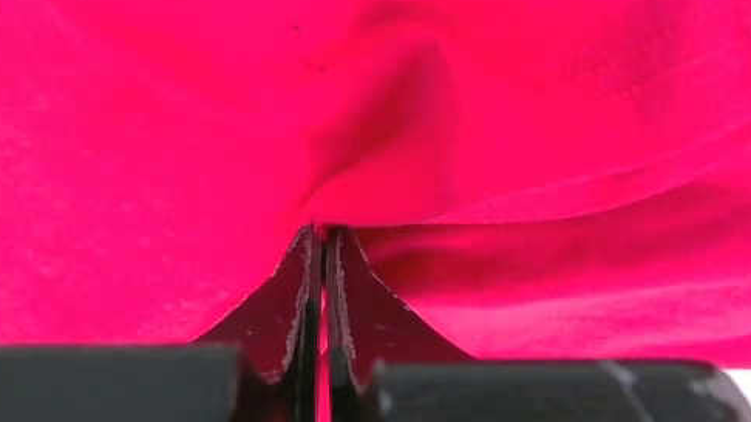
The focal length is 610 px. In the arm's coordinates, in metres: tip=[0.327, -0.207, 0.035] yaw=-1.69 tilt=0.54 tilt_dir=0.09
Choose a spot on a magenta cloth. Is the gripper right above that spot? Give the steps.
Magenta cloth: at (153, 31)
Where the gripper would land: (329, 225)
Gap right in the picture ≈ -0.039 m
Gap up in the picture ≈ 0.051 m
Picture right, in the arm's axes = (cos(yaw), sin(yaw)) = (cos(-1.69), sin(-1.69)) = (-0.119, -0.993)
Picture up, in the arm's axes = (-sin(yaw), cos(yaw)) = (0.993, -0.119)
Move = gap right · picture right + gap up · picture up = -0.039 · (-0.119, -0.993) + 0.051 · (0.993, -0.119) = (0.055, 0.033) m
New position = tip + move = (0.327, -0.207) + (0.055, 0.033) = (0.382, -0.174) m
Length of the move = √(0.055² + 0.033²) = 0.064 m
Lined up (within 0.02 m)? 0.064 ≥ 0.02, so no
